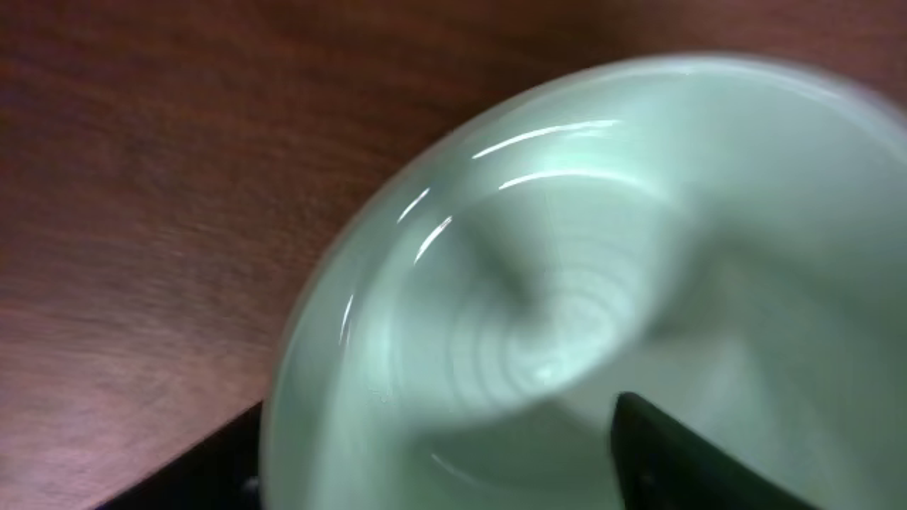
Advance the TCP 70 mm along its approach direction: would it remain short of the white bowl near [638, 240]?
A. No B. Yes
A
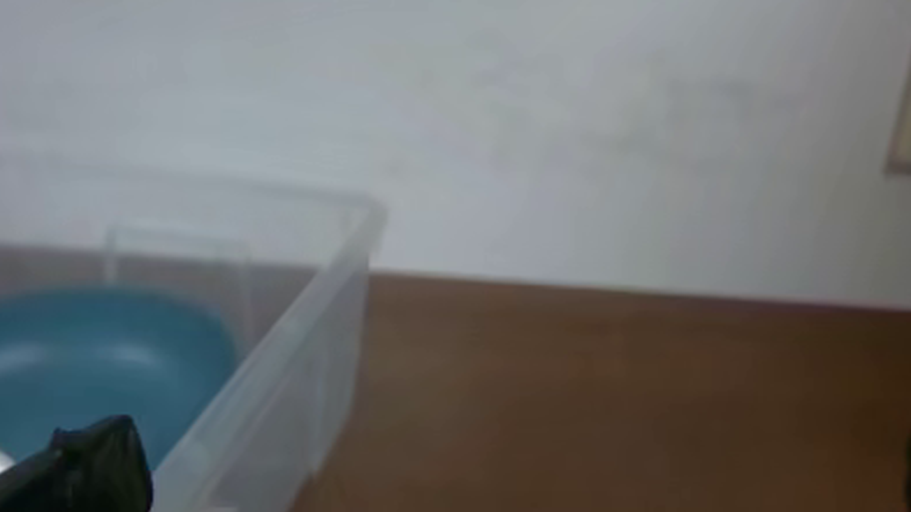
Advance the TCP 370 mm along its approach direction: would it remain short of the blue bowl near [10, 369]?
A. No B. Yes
A
